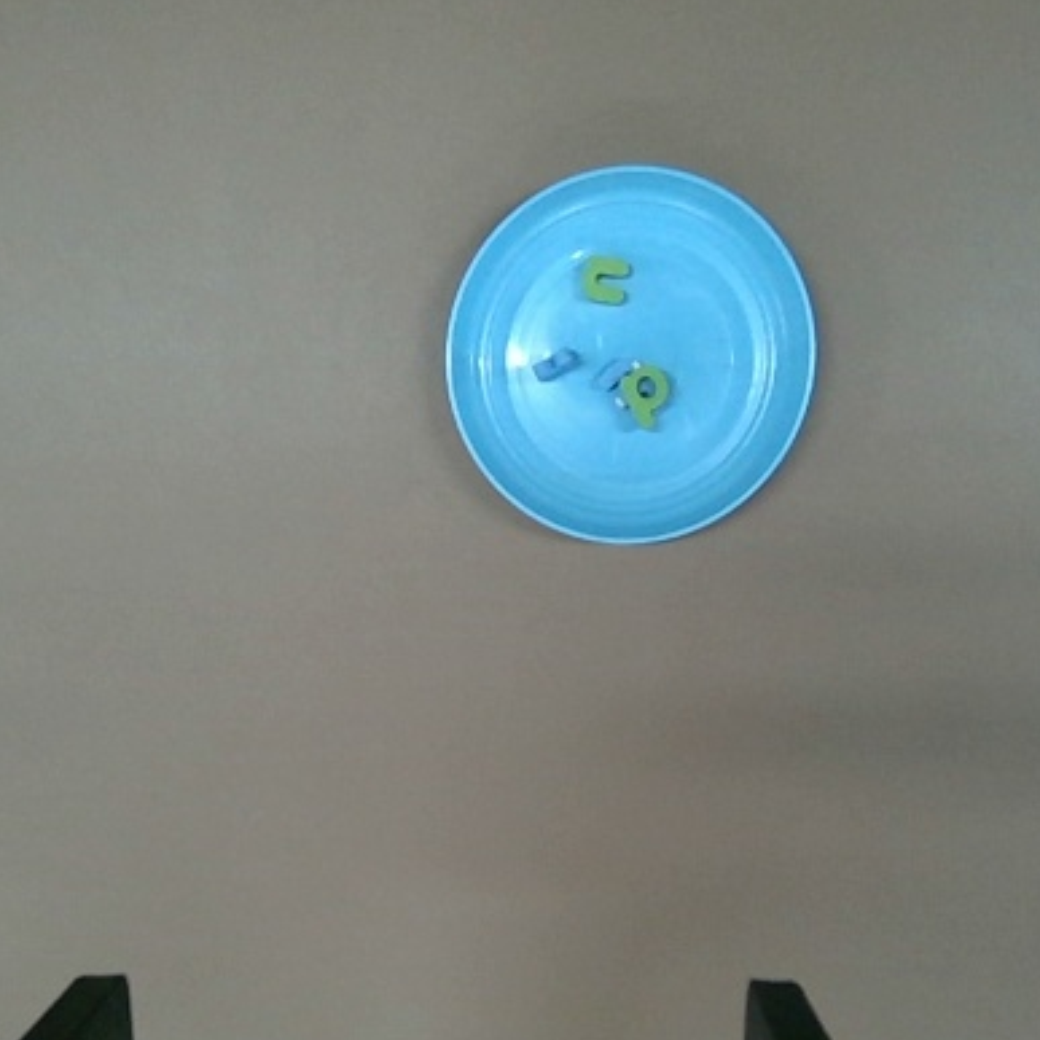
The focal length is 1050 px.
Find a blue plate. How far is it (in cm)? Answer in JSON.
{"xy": [622, 270], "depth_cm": 57.1}
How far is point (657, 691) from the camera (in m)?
0.625
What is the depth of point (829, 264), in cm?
57.2
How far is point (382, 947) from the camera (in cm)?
67.0
